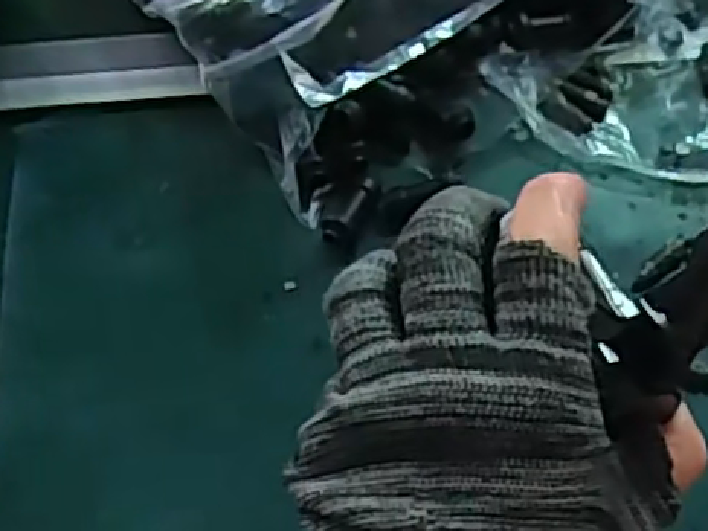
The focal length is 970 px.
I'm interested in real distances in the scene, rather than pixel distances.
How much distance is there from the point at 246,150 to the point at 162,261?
5.8 cm

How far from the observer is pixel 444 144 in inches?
15.94

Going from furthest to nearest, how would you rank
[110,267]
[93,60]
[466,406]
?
1. [93,60]
2. [110,267]
3. [466,406]

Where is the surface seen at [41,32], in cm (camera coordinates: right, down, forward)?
(-14.7, -11.0, 47.9)

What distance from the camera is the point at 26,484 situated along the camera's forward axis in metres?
0.36

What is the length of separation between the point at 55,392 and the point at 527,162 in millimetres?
209

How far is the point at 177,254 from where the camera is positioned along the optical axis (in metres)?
0.39

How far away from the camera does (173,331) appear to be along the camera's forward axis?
14.98 inches

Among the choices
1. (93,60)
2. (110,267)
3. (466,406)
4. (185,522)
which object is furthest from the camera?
(93,60)

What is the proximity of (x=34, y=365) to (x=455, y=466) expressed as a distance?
0.23 m

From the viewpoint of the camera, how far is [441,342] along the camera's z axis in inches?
8.69

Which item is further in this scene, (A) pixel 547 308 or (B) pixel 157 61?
(B) pixel 157 61

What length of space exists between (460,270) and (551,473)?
5.2 centimetres

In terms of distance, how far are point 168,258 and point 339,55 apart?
0.11m

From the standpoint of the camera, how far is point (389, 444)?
0.719ft

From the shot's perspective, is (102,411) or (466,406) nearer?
(466,406)

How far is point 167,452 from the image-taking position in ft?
1.18

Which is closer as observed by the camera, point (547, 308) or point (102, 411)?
point (547, 308)

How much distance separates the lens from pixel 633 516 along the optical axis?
9.07 inches

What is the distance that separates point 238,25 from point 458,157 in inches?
4.00

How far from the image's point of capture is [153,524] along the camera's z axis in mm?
349

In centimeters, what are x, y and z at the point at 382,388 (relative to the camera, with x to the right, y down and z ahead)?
(0.7, 2.8, 22.3)

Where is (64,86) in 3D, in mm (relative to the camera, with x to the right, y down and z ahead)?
(-126, -78, 439)
